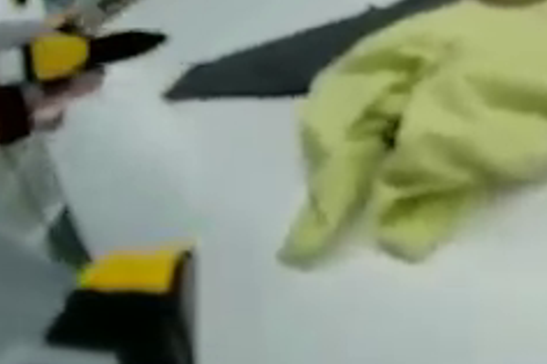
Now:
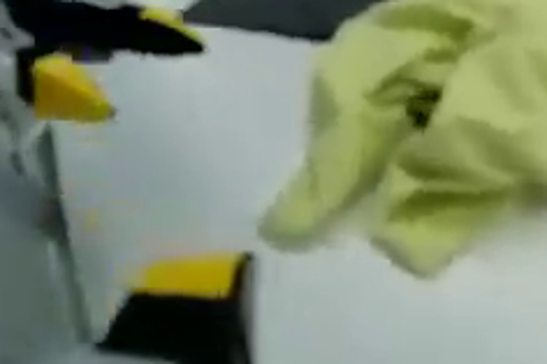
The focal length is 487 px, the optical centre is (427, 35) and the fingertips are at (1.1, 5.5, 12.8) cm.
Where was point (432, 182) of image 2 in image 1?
[408, 188]
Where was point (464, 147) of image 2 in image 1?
[427, 156]
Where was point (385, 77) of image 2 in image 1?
[359, 114]
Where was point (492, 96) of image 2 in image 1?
[441, 113]
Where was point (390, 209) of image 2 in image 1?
[380, 216]
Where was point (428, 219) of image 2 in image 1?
[411, 218]
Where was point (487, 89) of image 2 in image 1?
[437, 109]
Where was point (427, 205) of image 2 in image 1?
[408, 207]
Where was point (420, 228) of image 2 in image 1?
[407, 225]
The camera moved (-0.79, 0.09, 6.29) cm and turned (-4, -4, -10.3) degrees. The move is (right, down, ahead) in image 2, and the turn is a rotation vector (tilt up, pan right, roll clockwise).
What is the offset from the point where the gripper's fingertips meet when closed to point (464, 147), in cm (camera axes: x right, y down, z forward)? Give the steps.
Same point in image 1: (427, 156)
Lens distortion: small
With the camera's turn undone = (427, 156) rotated by (4, 4, 10.3) degrees = (442, 122)
Shift in y = 122 - 147 = -25 px
Pixels from centre = 122 - 35 = 87 px
Depth = (focal length * move down - pixels from centre * move ahead) / shift = (487 * 0.09 - 87 * 6.29) / (-25) = (43.83 - 547.23) / (-25) = -503.4 / (-25) = 20.1 cm
Right of the camera = (x - centre x) * depth / focal length = (464 - 427) * 20.1 / 487 = 1.5 cm
Down from the camera = (y - centre y) * depth / focal length = (147 - 35) * 20.1 / 487 = 4.6 cm
Offset = (right, down, depth) - fingertips = (1.5, 4.6, 20.1) - (1.1, 5.5, 12.8) = (0.4, -0.9, 7.3) cm
If I closed now, would that point be between the fingertips? no
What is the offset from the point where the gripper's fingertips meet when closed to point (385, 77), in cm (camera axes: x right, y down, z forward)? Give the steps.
Same point in image 1: (359, 114)
Lens distortion: small
With the camera's turn undone = (359, 114) rotated by (4, 4, 10.3) degrees = (384, 69)
Shift in y = 69 - 77 = -8 px, too small to triangulate
Depth by eye: about 27.6 cm
Right of the camera = (x - centre x) * depth / focal length = (385 - 427) * 27.6 / 487 = -2.4 cm
Down from the camera = (y - centre y) * depth / focal length = (77 - 35) * 27.6 / 487 = 2.4 cm
Offset = (right, down, depth) - fingertips = (-2.4, 2.4, 27.6) - (1.1, 5.5, 12.8) = (-3.5, -3.1, 14.8) cm
If I closed now, would that point be between the fingertips? no
